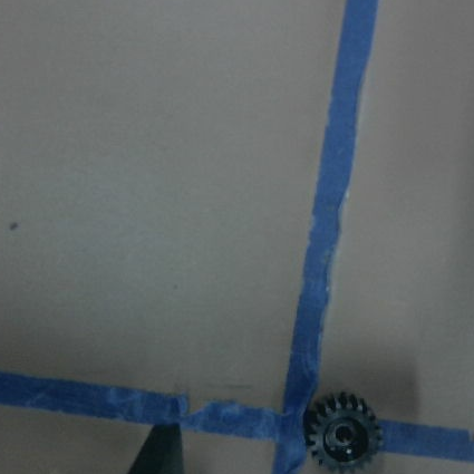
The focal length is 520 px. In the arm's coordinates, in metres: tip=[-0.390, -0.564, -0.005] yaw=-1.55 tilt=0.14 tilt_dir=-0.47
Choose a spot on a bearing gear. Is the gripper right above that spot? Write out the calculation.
Bearing gear: pixel (341, 429)
Where the gripper would land: (332, 434)
Gap right in the picture ≈ 0.003 m
Gap up in the picture ≈ 0.002 m
Picture right, in the arm's axes = (cos(yaw), sin(yaw)) = (cos(-1.55), sin(-1.55)) = (0.021, -1.000)
Picture up, in the arm's axes = (-sin(yaw), cos(yaw)) = (1.000, 0.021)
Move = gap right × picture right + gap up × picture up = 0.003 × (0.021, -1.000) + 0.002 × (1.000, 0.021) = (0.002, -0.003) m
Target = tip + move = (-0.390, -0.564) + (0.002, -0.003) = (-0.388, -0.567) m
Length of the move = √(0.002² + (-0.003)²) = 0.004 m
Lined up (within 0.02 m)? 0.004 < 0.02, so yes
